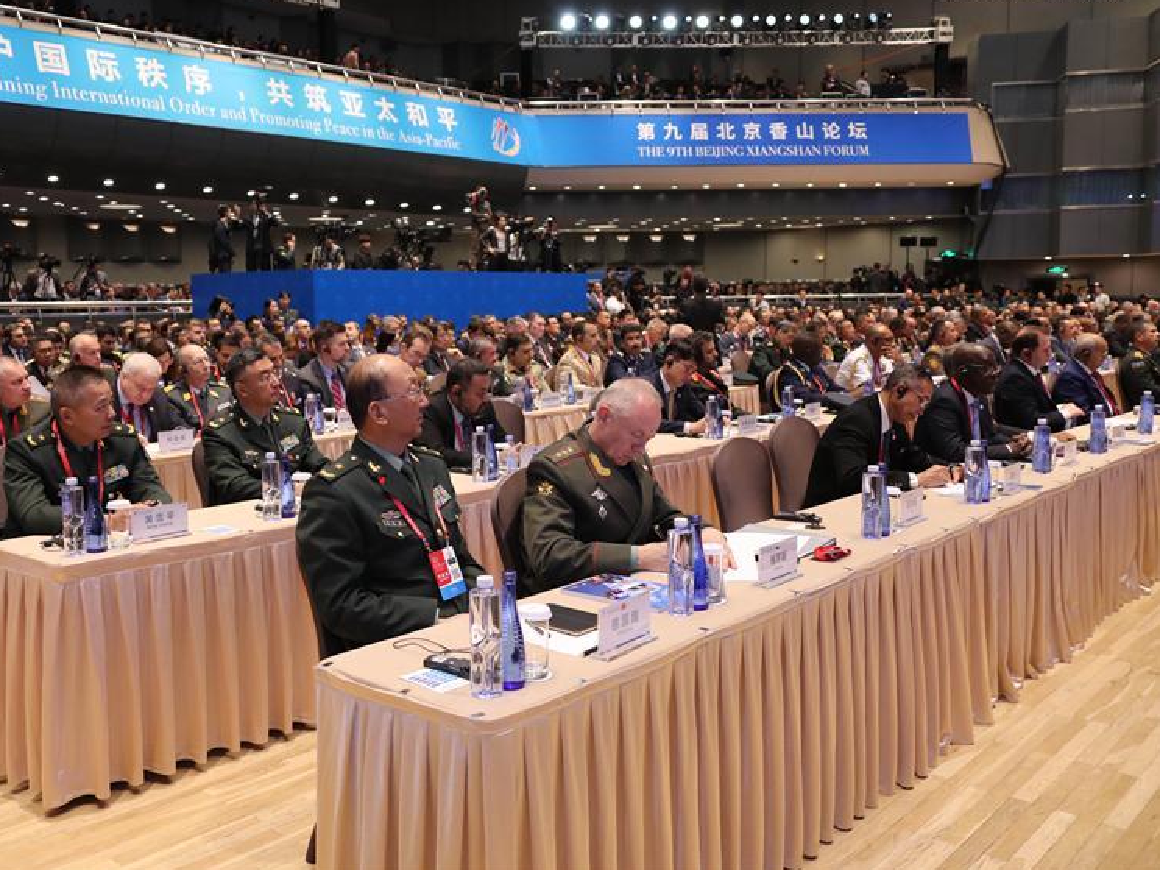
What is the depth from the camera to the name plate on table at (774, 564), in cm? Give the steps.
Opposite edges: (782, 537), (782, 582)
Real size parallel to the image plane ≈ 12.5 cm
Size in the image = 582 - 537 = 45 px
Focal length ≈ 1040 px
Distance from the camera = focal length × real size / size in the image = 1040 × 12.5 / 45 = 288.9 cm
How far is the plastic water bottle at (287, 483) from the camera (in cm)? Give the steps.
Opposite edges: (286, 457), (287, 518)
Real size parallel to the image plane ≈ 22.7 cm
Size in the image = √((287 - 286)² + (518 - 457)²) = 61 px
Distance from the camera = focal length × real size / size in the image = 1040 × 22.7 / 61 = 387.0 cm
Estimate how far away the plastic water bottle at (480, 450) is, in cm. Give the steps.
Opposite edges: (481, 425), (481, 480)
Real size parallel to the image plane ≈ 25.5 cm
Size in the image = 480 - 425 = 55 px
Distance from the camera = focal length × real size / size in the image = 1040 × 25.5 / 55 = 482.2 cm
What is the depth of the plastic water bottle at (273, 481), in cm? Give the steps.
Opposite edges: (271, 451), (271, 518)
Real size parallel to the image plane ≈ 25.2 cm
Size in the image = 518 - 451 = 67 px
Distance from the camera = focal length × real size / size in the image = 1040 × 25.2 / 67 = 391.2 cm
